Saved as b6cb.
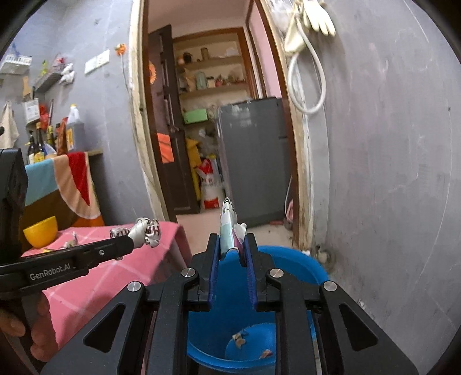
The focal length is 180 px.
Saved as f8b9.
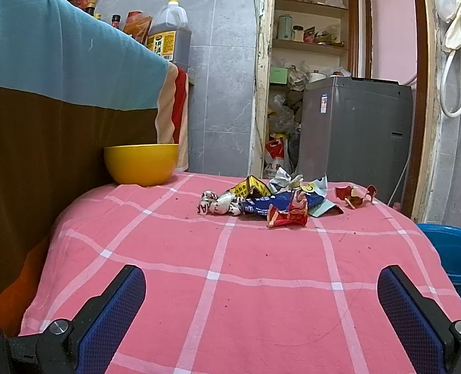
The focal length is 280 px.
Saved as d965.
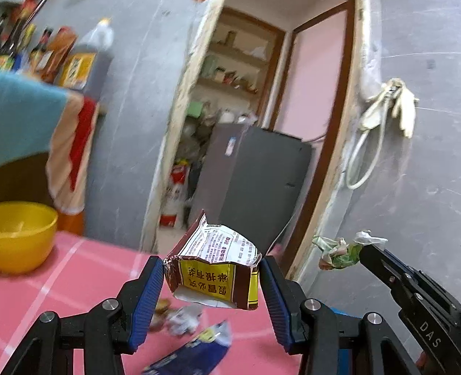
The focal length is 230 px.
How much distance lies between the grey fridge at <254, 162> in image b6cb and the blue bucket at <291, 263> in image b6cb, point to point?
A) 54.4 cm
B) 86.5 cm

B

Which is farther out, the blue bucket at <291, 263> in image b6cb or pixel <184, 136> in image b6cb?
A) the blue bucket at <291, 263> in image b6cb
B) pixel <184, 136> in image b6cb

B

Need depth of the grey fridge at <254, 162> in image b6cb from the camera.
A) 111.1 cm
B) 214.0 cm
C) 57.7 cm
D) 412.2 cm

A

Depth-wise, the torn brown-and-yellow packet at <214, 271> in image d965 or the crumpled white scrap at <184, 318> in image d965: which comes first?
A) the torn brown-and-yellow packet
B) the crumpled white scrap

A

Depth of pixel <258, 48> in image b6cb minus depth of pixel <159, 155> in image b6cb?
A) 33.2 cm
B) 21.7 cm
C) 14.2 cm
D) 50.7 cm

D

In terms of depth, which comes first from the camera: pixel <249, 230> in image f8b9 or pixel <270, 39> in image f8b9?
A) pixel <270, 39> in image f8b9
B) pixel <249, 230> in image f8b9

B

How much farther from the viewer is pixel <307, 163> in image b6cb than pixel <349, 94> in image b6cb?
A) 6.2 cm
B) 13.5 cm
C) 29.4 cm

C

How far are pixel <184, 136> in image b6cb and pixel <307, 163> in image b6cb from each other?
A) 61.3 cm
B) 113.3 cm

B

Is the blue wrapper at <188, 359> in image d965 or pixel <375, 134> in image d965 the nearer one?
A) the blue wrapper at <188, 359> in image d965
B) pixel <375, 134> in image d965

A

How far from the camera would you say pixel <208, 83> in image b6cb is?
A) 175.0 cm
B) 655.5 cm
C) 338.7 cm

A

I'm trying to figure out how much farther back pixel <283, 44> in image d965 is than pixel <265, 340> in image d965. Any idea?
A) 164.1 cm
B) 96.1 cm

A

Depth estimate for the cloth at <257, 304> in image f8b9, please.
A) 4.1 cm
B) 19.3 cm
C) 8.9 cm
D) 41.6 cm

B

